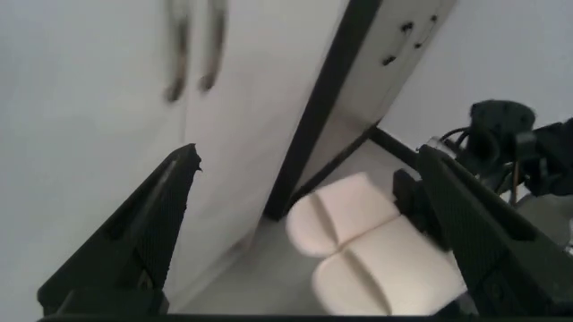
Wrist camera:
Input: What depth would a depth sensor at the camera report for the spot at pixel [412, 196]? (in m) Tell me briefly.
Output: 0.353 meters, roughly.
